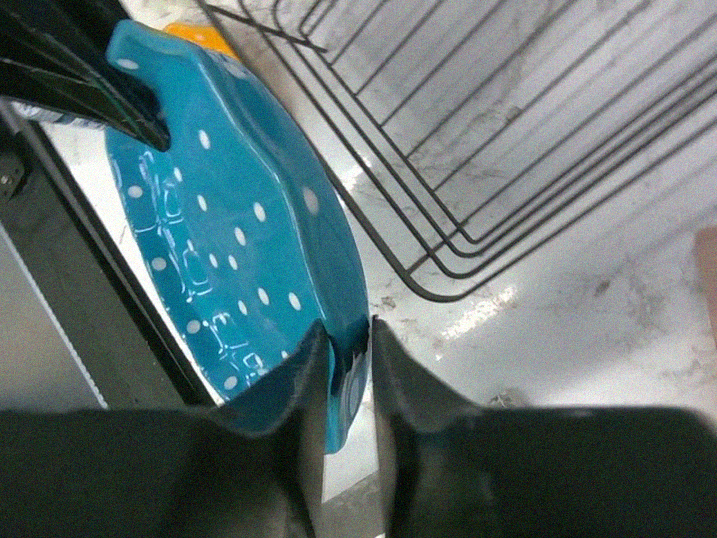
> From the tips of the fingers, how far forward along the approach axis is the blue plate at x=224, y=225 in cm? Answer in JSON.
{"estimate_cm": 7.8}
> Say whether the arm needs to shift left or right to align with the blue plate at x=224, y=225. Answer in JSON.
{"estimate": "left"}
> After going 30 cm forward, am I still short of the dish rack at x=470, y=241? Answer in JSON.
{"estimate": false}
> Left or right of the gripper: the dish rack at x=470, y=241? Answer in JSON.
{"estimate": "right"}
